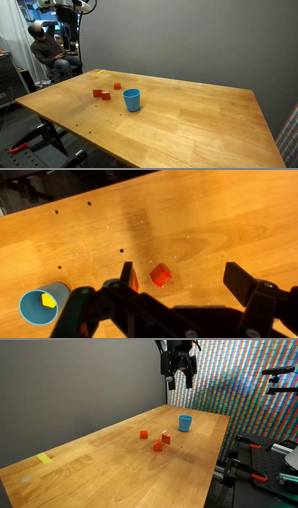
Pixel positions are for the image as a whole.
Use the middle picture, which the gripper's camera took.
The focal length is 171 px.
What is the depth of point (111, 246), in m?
0.429
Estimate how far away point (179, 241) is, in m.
0.431
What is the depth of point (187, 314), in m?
0.090
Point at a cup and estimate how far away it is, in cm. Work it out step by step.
Pixel: (60, 291)
Opposite edges: (39, 287), (51, 321)
Size in pixels = sqrt((51 - 39)^2 + (321 - 287)^2) = 36 px
True size: about 7.9 cm
Depth = focal length * true size / size in pixels = 171 * 7.9 / 36 = 37.5 cm
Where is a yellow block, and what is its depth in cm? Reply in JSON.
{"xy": [48, 301], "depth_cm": 40.7}
